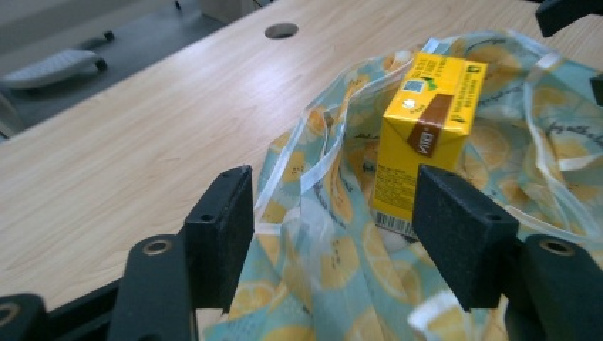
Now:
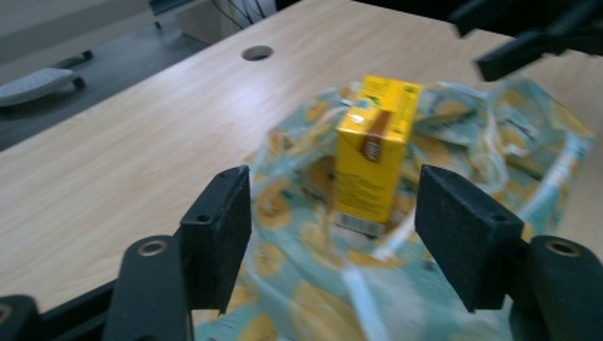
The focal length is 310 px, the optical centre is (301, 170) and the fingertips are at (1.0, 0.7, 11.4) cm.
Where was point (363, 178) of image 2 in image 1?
[408, 173]
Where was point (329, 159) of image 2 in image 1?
[365, 147]
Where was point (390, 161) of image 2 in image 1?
[445, 155]
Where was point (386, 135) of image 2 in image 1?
[443, 124]
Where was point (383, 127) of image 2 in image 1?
[440, 114]
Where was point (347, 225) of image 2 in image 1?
[382, 224]
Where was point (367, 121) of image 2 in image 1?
[420, 106]
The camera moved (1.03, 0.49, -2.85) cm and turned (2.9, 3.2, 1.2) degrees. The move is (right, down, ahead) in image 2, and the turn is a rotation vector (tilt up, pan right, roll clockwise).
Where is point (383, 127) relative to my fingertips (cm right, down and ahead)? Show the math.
Same point in image 1: (440, 114)
Lens distortion: small
With the camera's turn undone = (440, 114) rotated by (-2.9, -3.2, -1.2) degrees = (418, 129)
Disparity in x = 418 − 383 = 35 px
Pixels from centre = 418 − 301 = 117 px
Depth = (focal length × move right − pixels from centre × move ahead) / disparity = (310 × 1.03 − 117 × (-2.85)) / 35 = (319.3 − (-333.45)) / 35 = 652.75 / 35 = 18.6 cm
Right of the camera = (x − centre x) × depth / focal length = (383 − 301) × 18.6 / 310 = 4.9 cm
Down from the camera = (y − centre y) × depth / focal length = (127 − 170) × 18.6 / 310 = -2.6 cm
From the fingertips = (right, down, depth) − fingertips = (4.9, -2.6, 18.6) − (1.0, 0.7, 11.4) = (3.9, -3.3, 7.2) cm
If I closed now, would that point be between the fingertips? no
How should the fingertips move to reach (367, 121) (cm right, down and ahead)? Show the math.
Same point in image 1: (420, 106)
Lens distortion: small
With the camera's turn undone = (420, 106) rotated by (-2.9, -3.2, -1.2) degrees = (398, 121)
Disparity in x = 398 − 367 = 31 px
Pixels from centre = 398 − 301 = 97 px
Depth = (focal length × move right − pixels from centre × move ahead) / disparity = (310 × 1.03 − 97 × (-2.85)) / 31 = (319.3 − (-276.45)) / 31 = 595.75 / 31 = 19.2 cm
Right of the camera = (x − centre x) × depth / focal length = (367 − 301) × 19.2 / 310 = 4.1 cm
Down from the camera = (y − centre y) × depth / focal length = (121 − 170) × 19.2 / 310 = -3.0 cm
From the fingertips = (right, down, depth) − fingertips = (4.1, -3.0, 19.2) − (1.0, 0.7, 11.4) = (3.1, -3.7, 7.8) cm
If I closed now, would that point be between the fingertips? no
